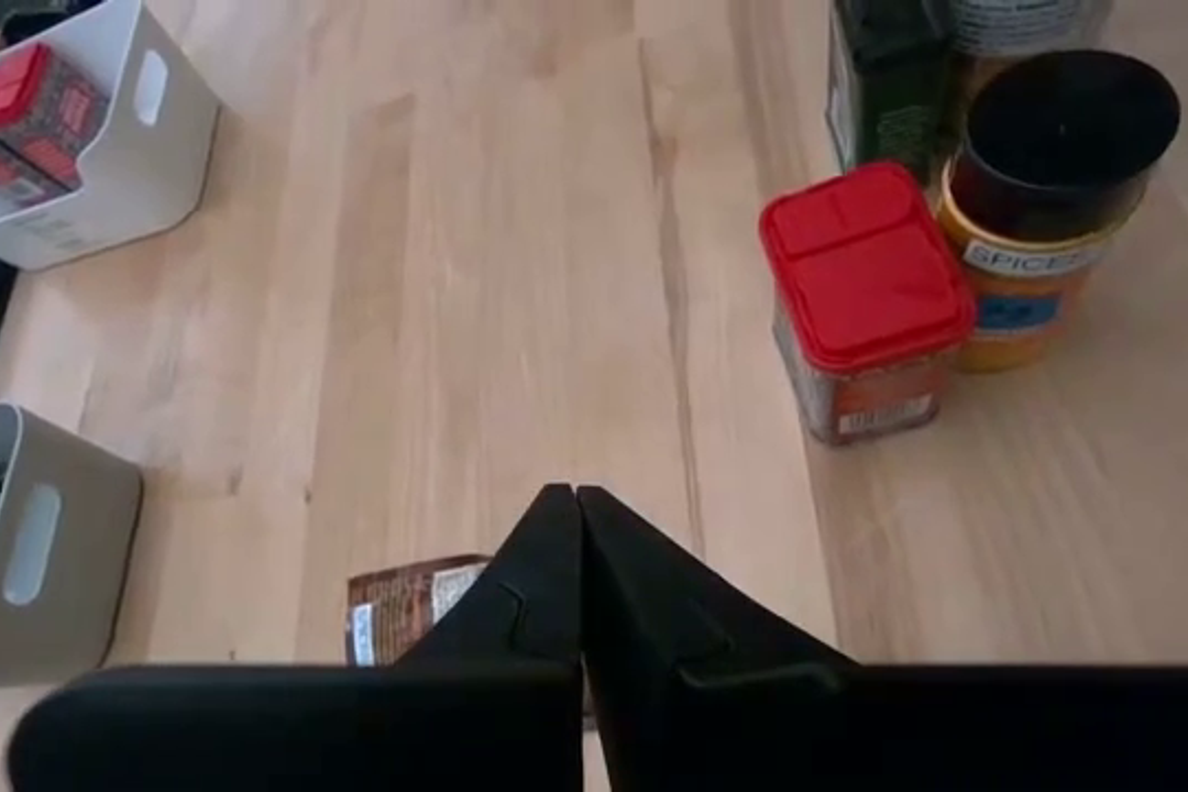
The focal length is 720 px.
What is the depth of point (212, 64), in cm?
54.9
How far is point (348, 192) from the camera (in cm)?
43.6
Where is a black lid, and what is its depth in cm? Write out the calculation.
Pixel: (1074, 117)
Endpoints: (1046, 239), (1088, 50)
Apparent size = √((1088 − 1046)² + (239 − 50)²) = 194 px
Actual size ≈ 4.9 cm
Depth = focal length × actual size / apparent size = 720 × 4.9 / 194 = 18.2 cm
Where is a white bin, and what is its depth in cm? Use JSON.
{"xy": [146, 155], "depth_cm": 44.8}
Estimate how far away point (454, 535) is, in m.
0.325
